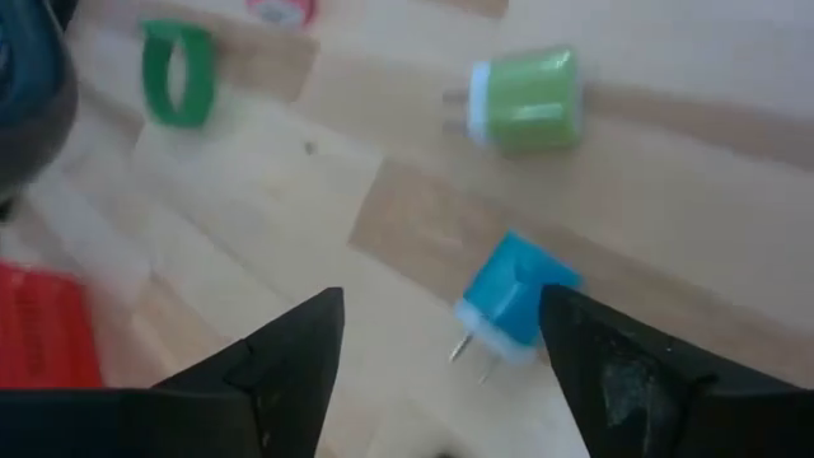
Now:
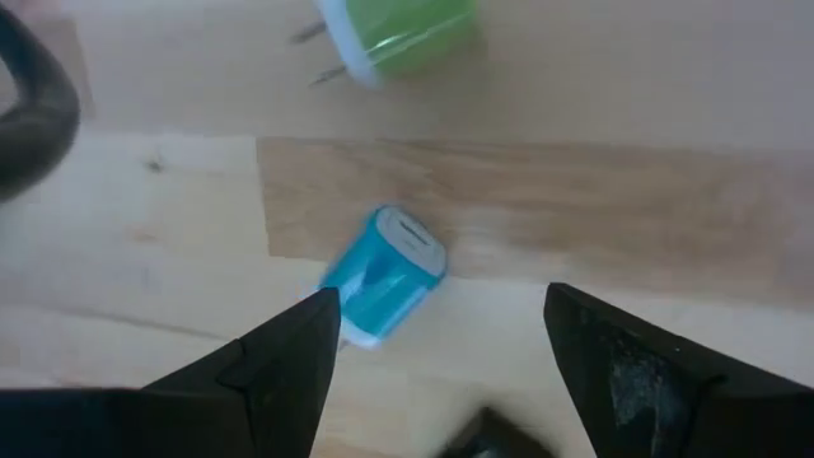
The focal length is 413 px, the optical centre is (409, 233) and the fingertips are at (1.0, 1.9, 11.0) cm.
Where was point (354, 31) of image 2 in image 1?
[482, 98]
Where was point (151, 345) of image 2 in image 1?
[224, 272]
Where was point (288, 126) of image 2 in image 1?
[409, 155]
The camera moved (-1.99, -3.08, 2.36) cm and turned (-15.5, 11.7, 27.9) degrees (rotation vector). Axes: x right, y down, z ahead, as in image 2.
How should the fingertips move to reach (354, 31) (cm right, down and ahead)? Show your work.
Same point in image 1: (482, 98)
Lens distortion: small
Without the rotation = (482, 98) rotated by (15.5, -11.7, -27.9) degrees = (293, -38)
Parallax in y = -38 - 31 = -69 px
Pixels from centre = -38 - 233 = -271 px
Depth = (focal length * move down - pixels from centre * move ahead) / parallax = (413 * (-3.08) - (-271) * 2.36) / (-69) = (-1272.04 - (-639.56)) / (-69) = -632.48 / (-69) = 9.2 cm
Right of the camera = (x - centre x) * depth / focal length = (354 - 409) * 9.2 / 413 = -1.2 cm
Down from the camera = (y - centre y) * depth / focal length = (31 - 233) * 9.2 / 413 = -4.5 cm
Offset = (right, down, depth) - fingertips = (-1.2, -4.5, 9.2) - (1.0, 1.9, 11.0) = (-2.2, -6.4, -1.8) cm
Is that point where the fingertips would close? no
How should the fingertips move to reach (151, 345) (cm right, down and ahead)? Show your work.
Same point in image 1: (224, 272)
Lens distortion: small
Without the rotation = (224, 272) rotated by (15.5, -11.7, -27.9) degrees = (137, 274)
Parallax in y = 274 - 345 = -71 px
Pixels from centre = 274 - 233 = 41 px
Depth = (focal length * move down - pixels from centre * move ahead) / parallax = (413 * (-3.08) - 41 * 2.36) / (-71) = (-1272.04 - 96.76) / (-71) = -1368.8 / (-71) = 19.3 cm
Right of the camera ≈ -12.2 cm
Down from the camera ≈ 5.3 cm
Offset = (right, down, depth) - fingertips = (-12.2, 5.3, 19.3) - (1.0, 1.9, 11.0) = (-13.2, 3.4, 8.3) cm
Is that point where the fingertips would close? no
